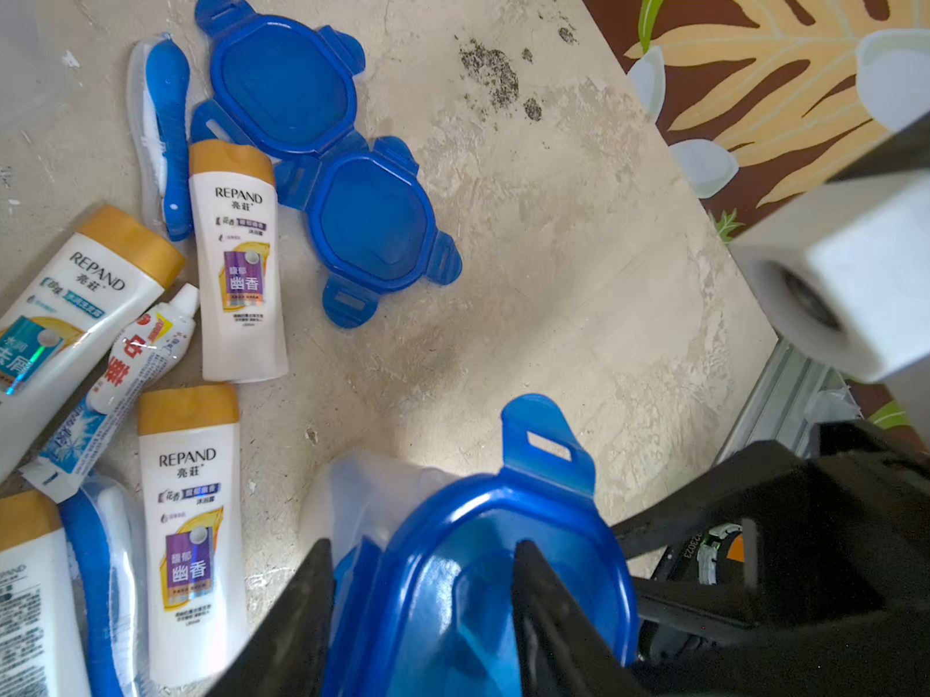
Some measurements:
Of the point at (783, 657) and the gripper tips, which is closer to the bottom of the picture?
The point at (783, 657).
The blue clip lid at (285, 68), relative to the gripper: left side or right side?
Left.
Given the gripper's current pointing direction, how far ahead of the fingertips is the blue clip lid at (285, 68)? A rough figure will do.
23 centimeters.
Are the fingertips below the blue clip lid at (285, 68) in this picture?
Yes.
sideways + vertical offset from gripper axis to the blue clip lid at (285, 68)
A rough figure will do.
9 centimeters to the left, 12 centimeters up.
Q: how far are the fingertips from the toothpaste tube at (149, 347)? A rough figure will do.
17 centimeters.
